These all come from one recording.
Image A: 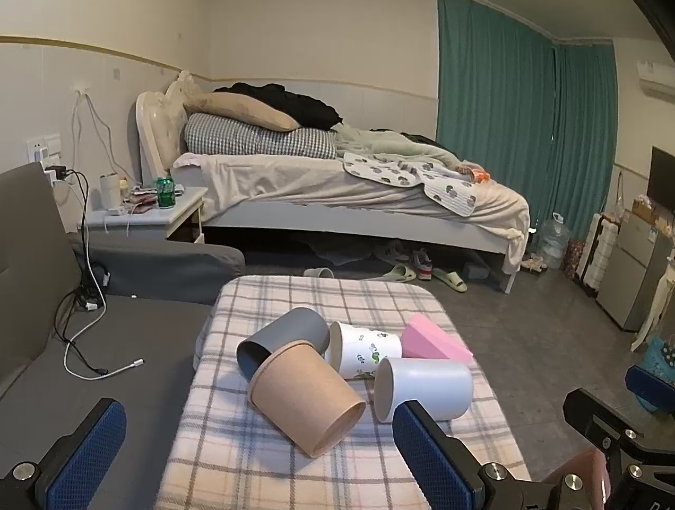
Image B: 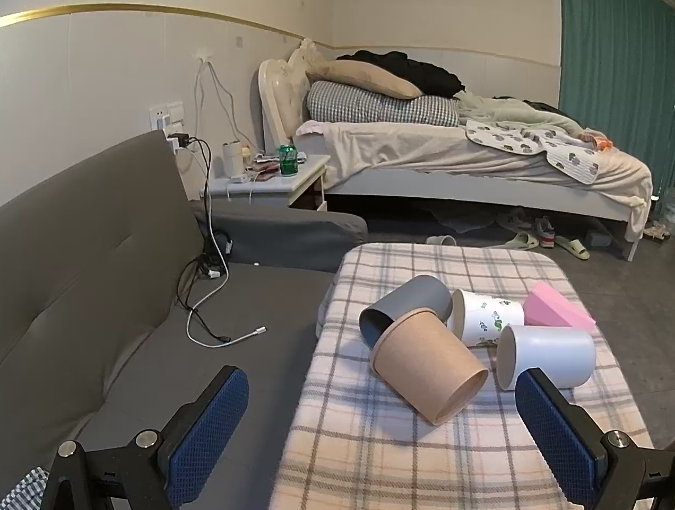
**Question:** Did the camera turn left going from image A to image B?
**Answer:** yes

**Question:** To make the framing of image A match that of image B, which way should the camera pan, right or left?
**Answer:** left

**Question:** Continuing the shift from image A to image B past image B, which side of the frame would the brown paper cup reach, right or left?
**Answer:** right

